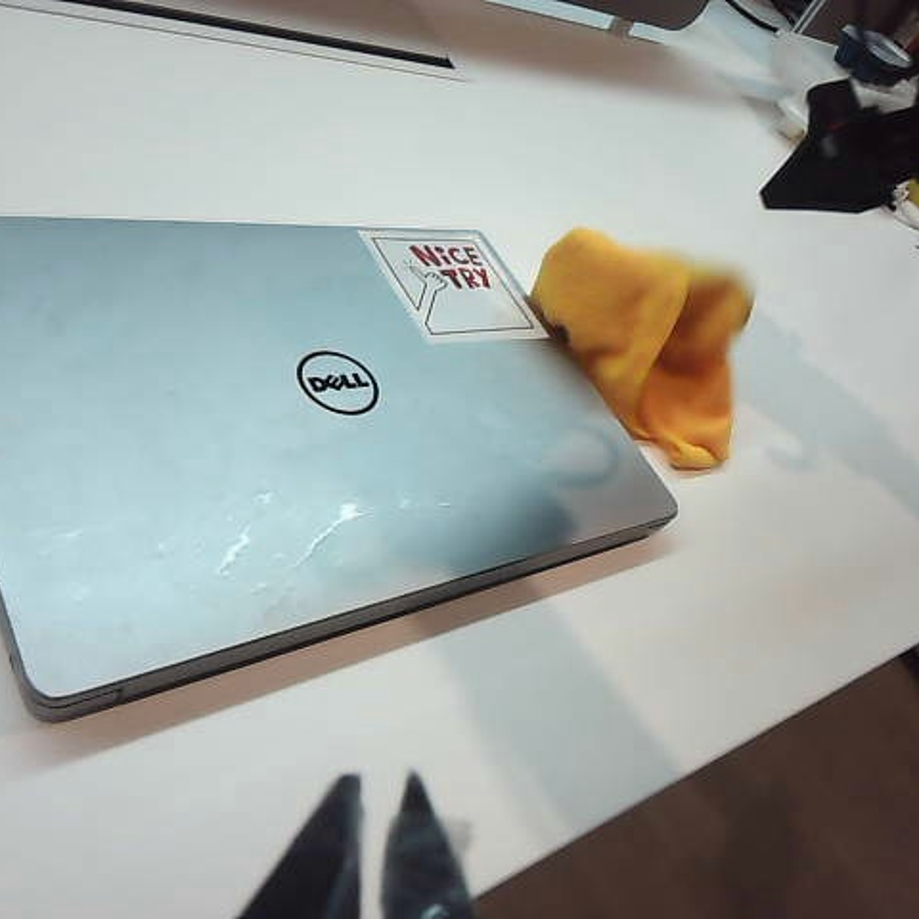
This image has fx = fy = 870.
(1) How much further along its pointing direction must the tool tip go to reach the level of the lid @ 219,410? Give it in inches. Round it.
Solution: 11
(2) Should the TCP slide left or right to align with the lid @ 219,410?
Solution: left
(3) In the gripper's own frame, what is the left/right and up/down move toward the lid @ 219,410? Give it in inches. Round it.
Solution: left: 4, down: 3
